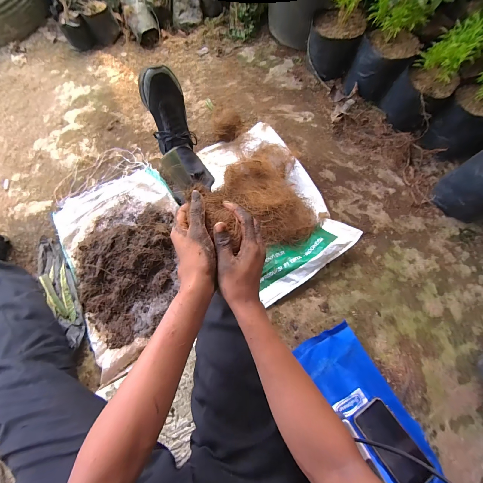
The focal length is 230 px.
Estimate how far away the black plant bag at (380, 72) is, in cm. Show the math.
Opposite edges: (369, 34), (343, 91)
True size ≈ 18.9 cm
Apparent size = √((369 - 343)² + (91 - 34)²) = 63 px
Depth = focal length · true size / apparent size = 230 · 18.9 / 63 = 69.0 cm
